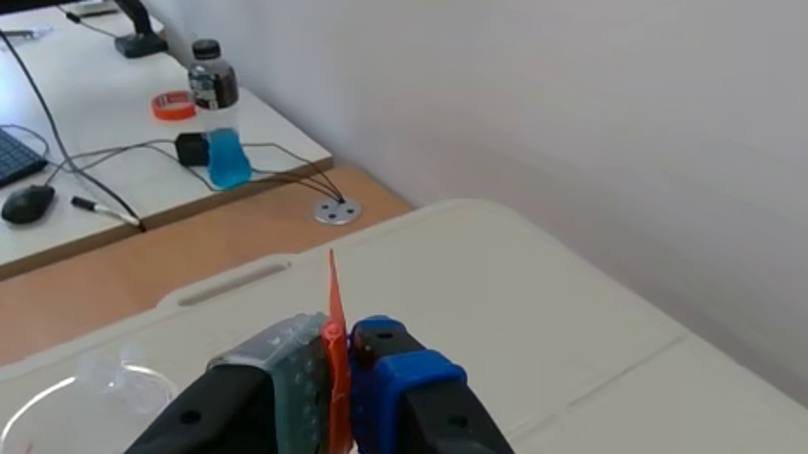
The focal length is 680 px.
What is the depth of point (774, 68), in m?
0.54
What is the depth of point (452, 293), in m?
0.57
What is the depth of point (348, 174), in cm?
114.3
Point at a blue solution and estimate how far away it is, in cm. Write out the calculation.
Position in the image: (228, 164)
Edges: (221, 130), (232, 184)
Span in pixels = √((232 − 221)² + (184 − 130)²) = 55 px
Physical span ≈ 8.6 cm
Depth = focal length × physical span / span in pixels = 680 × 8.6 / 55 = 106.3 cm
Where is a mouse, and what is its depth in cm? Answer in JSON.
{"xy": [26, 204], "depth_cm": 103.4}
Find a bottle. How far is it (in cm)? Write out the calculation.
Position in the image: (212, 79)
Edges: (204, 41), (233, 184)
Span in pixels = √((233 − 204)² + (184 − 41)²) = 146 px
Physical span ≈ 22.1 cm
Depth = focal length × physical span / span in pixels = 680 × 22.1 / 146 = 102.9 cm
